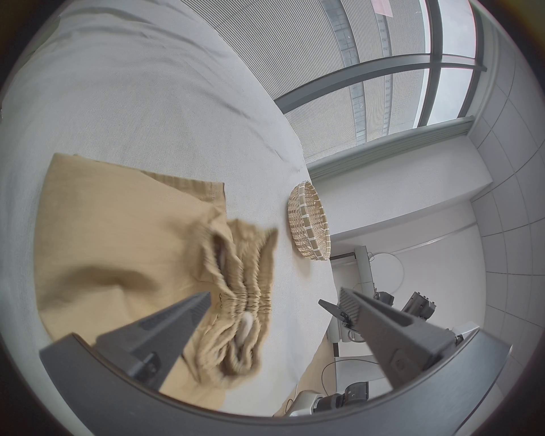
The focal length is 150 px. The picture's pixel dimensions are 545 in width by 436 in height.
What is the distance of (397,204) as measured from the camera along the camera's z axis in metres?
1.418

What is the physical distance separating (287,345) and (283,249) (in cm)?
22.9

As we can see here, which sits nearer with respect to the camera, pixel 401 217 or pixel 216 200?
pixel 216 200

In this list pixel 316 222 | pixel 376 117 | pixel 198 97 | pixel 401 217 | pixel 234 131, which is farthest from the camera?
pixel 401 217

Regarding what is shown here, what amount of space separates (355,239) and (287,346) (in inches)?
86.74

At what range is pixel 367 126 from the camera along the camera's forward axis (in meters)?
1.233

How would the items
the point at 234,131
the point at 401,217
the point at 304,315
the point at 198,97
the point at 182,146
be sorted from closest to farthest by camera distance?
the point at 182,146 < the point at 198,97 < the point at 234,131 < the point at 304,315 < the point at 401,217

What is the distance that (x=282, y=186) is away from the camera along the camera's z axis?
0.487 meters

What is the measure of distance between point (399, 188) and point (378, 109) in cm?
94.6

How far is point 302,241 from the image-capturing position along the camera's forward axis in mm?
395

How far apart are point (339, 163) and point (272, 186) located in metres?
1.520

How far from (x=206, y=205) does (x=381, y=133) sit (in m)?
2.007

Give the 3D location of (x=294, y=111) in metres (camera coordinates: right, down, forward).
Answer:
(0.183, -0.909, 1.071)

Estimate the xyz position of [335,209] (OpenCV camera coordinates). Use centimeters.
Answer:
(78.6, -11.8, 175.3)

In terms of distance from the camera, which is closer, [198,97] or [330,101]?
[198,97]

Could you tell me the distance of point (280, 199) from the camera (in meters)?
0.442

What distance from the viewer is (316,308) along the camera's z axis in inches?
18.28

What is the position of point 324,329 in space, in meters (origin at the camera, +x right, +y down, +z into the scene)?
(0.219, 0.467, 0.509)

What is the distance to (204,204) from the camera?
169 mm

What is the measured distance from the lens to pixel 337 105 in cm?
102.5

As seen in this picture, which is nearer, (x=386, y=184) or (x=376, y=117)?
(x=376, y=117)

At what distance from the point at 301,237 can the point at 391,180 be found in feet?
5.971

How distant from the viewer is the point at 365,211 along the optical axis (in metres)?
1.582
